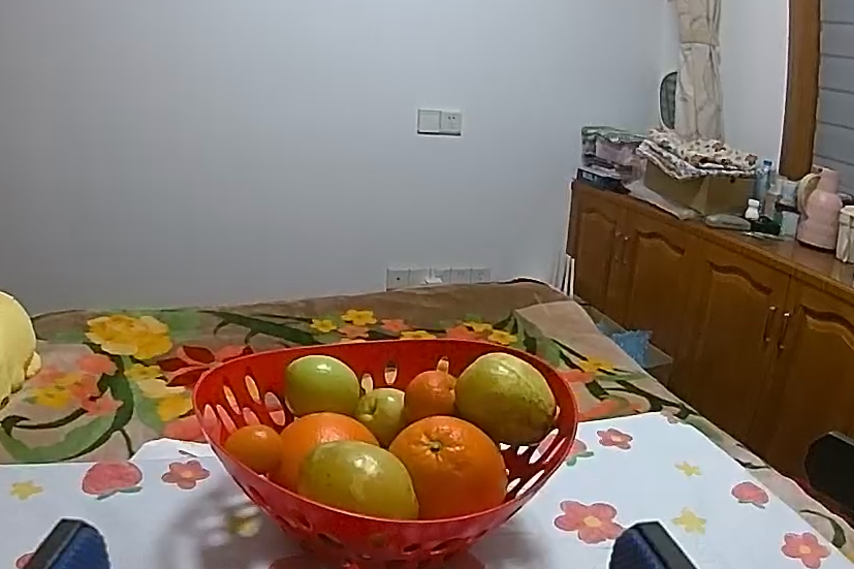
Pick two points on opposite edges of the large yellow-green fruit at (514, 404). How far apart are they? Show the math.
Physical size ≈ 6.8 cm
Edge pixels: (466, 369), (550, 430)
Size in the image = √((550 - 466)² + (430 - 369)²) = 104 px
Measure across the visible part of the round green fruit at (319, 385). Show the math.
Physical size ≈ 5.6 cm
Edge pixels: (283, 386), (359, 385)
Size in the image = √((359 - 283)² + (386 - 385)²) = 76 px
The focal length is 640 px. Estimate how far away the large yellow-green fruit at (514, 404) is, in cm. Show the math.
Distance from the camera = focal length × physical size / size in the image = 640 × 6.8 / 104 = 41.8 cm
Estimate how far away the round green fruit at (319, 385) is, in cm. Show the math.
Distance from the camera = focal length × physical size / size in the image = 640 × 5.6 / 76 = 47.2 cm
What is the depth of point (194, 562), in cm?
39.1
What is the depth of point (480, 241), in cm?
245.8
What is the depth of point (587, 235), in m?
2.365
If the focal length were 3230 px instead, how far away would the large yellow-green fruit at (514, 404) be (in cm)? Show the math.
Distance from the camera = focal length × physical size / size in the image = 3230 × 6.8 / 104 = 211.2 cm
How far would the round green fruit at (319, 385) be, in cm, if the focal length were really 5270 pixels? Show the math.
Distance from the camera = focal length × physical size / size in the image = 5270 × 5.6 / 76 = 388.3 cm
